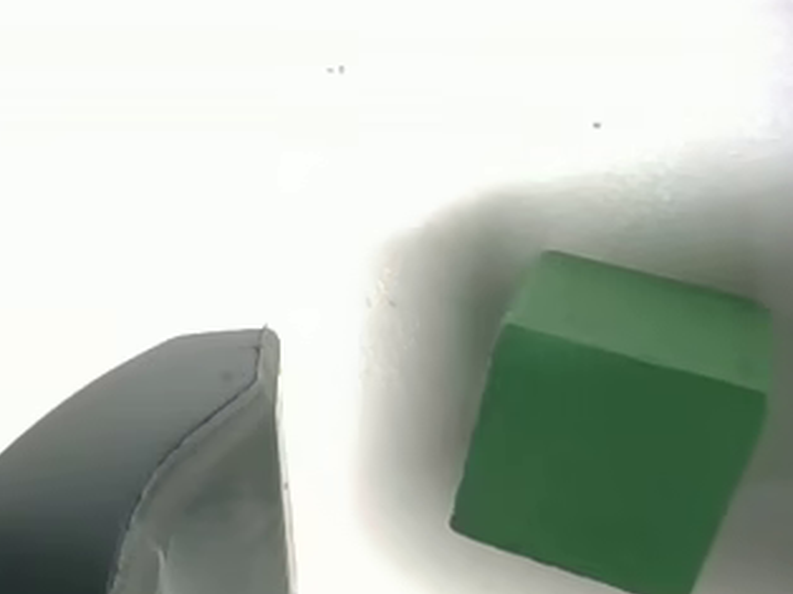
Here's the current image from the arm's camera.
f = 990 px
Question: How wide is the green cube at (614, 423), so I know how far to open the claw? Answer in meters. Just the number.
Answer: 0.039

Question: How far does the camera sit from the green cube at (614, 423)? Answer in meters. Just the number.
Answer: 0.148

